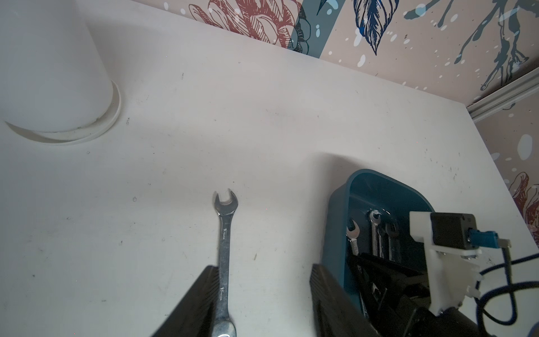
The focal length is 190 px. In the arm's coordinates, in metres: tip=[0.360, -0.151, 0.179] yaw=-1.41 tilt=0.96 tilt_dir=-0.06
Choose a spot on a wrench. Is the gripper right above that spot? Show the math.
Wrench: pixel (223, 325)
Going straight down, the gripper lands at: (227, 267)
Error right in the image ≈ 0.001 m
Error up in the image ≈ -0.056 m
Image right, in the arm's axes = (cos(yaw), sin(yaw)) = (cos(-1.41), sin(-1.41)) = (0.160, -0.987)
Image up, in the arm's axes = (-sin(yaw), cos(yaw)) = (0.987, 0.160)
Move = error right × image right + error up × image up = 0.001 × (0.160, -0.987) + (-0.056) × (0.987, 0.160) = (-0.055, -0.010) m
Goal = tip + move = (0.360, -0.151) + (-0.055, -0.010) = (0.305, -0.161) m
Length of the move = √((-0.055)² + (-0.010)²) = 0.056 m
Lined up (within 0.02 m)? 0.056 ≥ 0.02, so no
